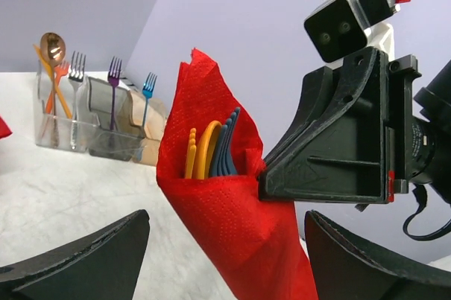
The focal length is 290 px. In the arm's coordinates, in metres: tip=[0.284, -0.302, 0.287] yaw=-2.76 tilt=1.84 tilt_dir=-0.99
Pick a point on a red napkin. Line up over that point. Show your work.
Red napkin: pixel (247, 234)
Going straight down, the gripper lands at: (227, 215)
Gap right in the picture: about 0.007 m
Gap up in the picture: about -0.018 m
Picture right, in the arm's axes = (cos(yaw), sin(yaw)) = (cos(-2.76), sin(-2.76)) = (-0.928, -0.372)
Picture up, in the arm's axes = (-sin(yaw), cos(yaw)) = (0.372, -0.928)
Move = gap right * picture right + gap up * picture up = 0.007 * (-0.928, -0.372) + (-0.018) * (0.372, -0.928) = (-0.013, 0.014) m
Target = tip + move = (0.284, -0.302) + (-0.013, 0.014) = (0.271, -0.288) m
Length of the move = sqrt((-0.013)^2 + 0.014^2) = 0.019 m
Lined up before the move (within 0.02 m)? 0.019 < 0.02, so yes
